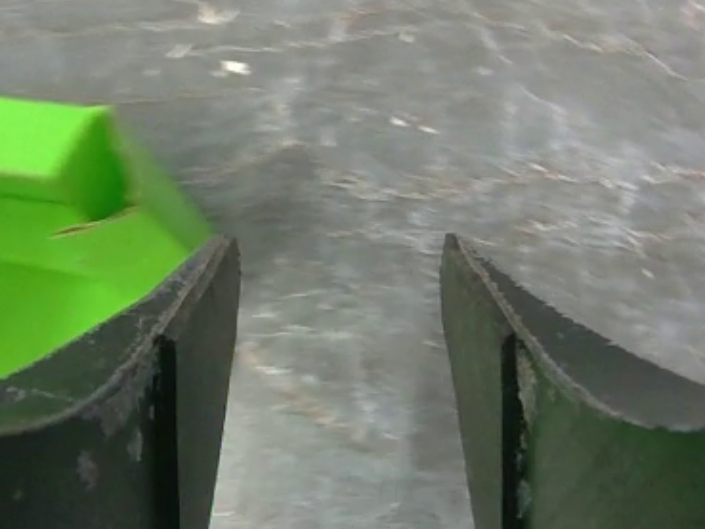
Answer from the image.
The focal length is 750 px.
Horizontally, the lime-green thin card paper box at pixel 0,224 is offset from the gripper to the left.
The fingertips would draw even with the lime-green thin card paper box at pixel 0,224 after a forward move of 6.9 centimetres.
